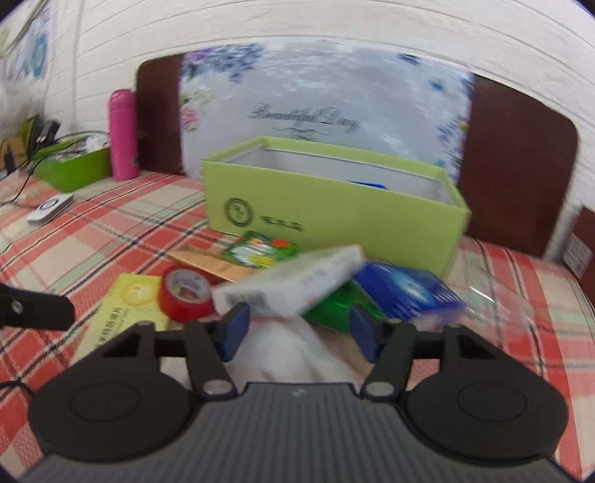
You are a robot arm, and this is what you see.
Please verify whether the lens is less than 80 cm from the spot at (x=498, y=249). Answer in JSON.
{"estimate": true}
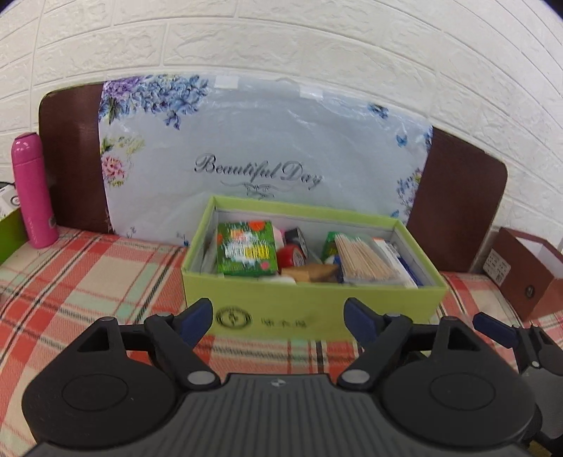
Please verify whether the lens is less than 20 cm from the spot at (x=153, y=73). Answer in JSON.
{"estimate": false}
